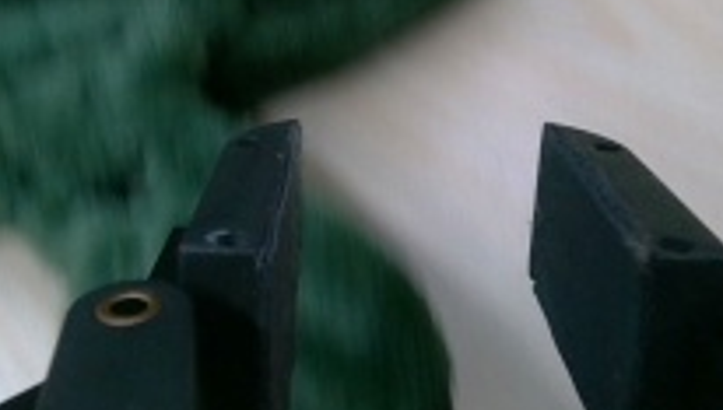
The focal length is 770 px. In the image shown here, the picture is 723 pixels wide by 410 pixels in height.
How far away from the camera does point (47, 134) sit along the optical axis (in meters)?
0.173

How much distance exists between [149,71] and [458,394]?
0.096 metres

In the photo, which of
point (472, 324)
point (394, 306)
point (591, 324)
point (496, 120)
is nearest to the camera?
point (591, 324)

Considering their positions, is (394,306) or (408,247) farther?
(408,247)

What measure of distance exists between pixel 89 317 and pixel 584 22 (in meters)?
0.159

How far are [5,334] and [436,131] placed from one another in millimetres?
111

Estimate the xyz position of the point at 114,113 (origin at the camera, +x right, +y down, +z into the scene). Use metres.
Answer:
(-0.056, -0.021, 0.169)

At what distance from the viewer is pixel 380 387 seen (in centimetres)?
13.2

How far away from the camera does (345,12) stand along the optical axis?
0.188m

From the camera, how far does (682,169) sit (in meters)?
0.171

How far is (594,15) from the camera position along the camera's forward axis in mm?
193

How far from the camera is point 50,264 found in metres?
0.183

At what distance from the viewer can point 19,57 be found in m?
0.180

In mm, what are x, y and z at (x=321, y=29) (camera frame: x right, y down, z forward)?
(-10, -44, 187)

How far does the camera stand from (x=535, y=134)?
180 mm

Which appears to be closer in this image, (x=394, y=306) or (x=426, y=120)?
(x=394, y=306)

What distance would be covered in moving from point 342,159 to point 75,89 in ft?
0.211

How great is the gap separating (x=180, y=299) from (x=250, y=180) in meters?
0.019

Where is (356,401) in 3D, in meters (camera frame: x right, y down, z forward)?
(-0.001, 0.032, 0.130)

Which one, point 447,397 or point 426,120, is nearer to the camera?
point 447,397

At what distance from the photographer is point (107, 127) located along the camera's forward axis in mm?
169

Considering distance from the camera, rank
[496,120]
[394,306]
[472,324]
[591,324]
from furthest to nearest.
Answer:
1. [496,120]
2. [472,324]
3. [394,306]
4. [591,324]
